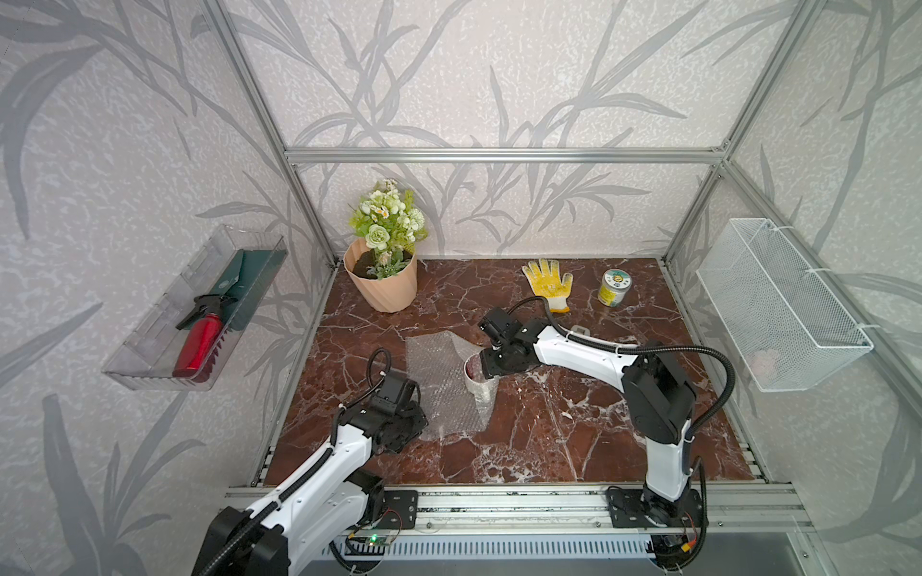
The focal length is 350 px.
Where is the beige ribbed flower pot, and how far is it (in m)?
(394, 294), 0.983 m
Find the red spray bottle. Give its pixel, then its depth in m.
(193, 360), 0.573 m
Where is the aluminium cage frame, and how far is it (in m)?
(295, 158), 0.949 m
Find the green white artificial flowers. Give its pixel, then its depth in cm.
(386, 217), 91.7 cm
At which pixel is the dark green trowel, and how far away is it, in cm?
(243, 279), 74.6 cm
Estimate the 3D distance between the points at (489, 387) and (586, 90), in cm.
75.7
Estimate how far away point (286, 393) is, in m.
0.97
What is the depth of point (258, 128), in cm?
87.4
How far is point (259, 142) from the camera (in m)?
0.88
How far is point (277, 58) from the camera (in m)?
0.80
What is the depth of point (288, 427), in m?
0.87
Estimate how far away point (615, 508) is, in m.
0.75
